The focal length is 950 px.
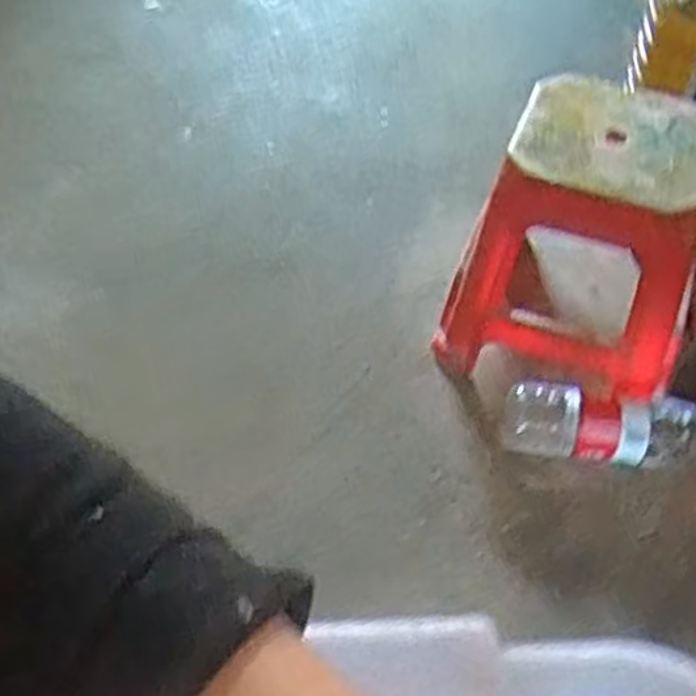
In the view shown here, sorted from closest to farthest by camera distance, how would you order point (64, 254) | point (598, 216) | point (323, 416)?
1. point (598, 216)
2. point (323, 416)
3. point (64, 254)

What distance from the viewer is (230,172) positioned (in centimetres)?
170.2

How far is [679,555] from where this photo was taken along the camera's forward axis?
120.4cm

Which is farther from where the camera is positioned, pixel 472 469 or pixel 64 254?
pixel 64 254

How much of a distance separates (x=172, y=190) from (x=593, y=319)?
746 millimetres

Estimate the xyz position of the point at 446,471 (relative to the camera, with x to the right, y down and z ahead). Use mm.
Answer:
(131, 165, 1261)

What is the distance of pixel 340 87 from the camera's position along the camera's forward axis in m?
1.888

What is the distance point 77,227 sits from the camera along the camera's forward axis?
1639 millimetres

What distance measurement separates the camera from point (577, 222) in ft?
4.074

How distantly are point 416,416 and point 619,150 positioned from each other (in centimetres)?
44.0

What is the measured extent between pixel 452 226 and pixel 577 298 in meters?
0.243

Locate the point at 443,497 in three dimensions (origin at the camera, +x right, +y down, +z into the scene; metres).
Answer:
(0.126, 0.197, 1.244)

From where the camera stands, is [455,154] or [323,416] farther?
[455,154]

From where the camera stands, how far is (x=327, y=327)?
1.449 metres

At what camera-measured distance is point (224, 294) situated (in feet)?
4.878

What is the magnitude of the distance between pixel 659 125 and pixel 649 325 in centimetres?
26.2

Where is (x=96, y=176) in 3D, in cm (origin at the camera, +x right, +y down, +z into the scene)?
(-43.3, -29.5, 164.9)

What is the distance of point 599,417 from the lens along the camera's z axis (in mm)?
1243

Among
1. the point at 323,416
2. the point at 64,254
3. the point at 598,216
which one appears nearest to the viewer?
the point at 598,216

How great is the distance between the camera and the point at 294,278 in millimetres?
1511

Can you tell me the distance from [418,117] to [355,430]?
751mm

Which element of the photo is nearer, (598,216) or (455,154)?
(598,216)

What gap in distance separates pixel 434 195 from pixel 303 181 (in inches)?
9.26
